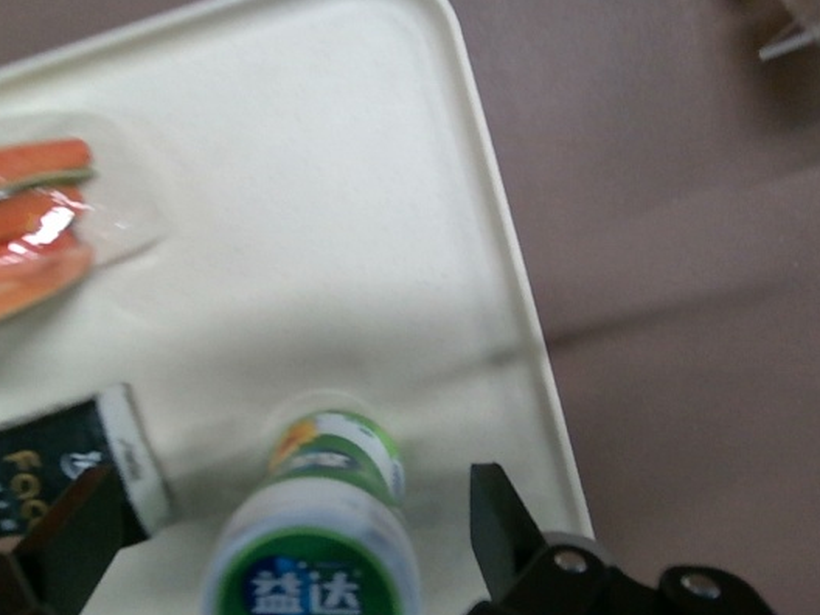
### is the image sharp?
No, it's fairly soft and a bit blurry overall.

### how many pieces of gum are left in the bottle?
Can't tell from the photo.

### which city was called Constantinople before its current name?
Istanbul was formerly called Constantinople.

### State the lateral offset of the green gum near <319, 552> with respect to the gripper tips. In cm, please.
right 0.6

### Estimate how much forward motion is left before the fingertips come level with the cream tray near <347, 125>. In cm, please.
7.5

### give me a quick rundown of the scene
A cream tray sits on a brownish surface, holding orange sticks in clear plastic, a dark package with a pale end, and a white and green bottle with Chinese lettering. Black gripper fingers come in at the bottom, and part of a clear object shows in the top right corner.

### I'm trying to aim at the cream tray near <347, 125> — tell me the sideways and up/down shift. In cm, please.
right 1.3 / up 9.5

